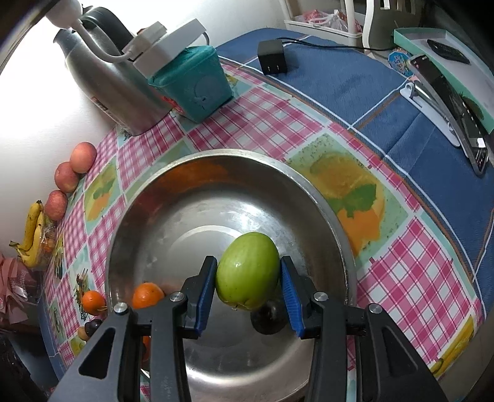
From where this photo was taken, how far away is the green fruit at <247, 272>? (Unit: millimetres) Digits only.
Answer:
100
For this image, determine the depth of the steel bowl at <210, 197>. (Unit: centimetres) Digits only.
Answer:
18.2
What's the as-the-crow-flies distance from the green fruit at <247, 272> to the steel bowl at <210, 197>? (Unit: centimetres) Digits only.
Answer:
10.1
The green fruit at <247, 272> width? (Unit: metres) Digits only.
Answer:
0.035
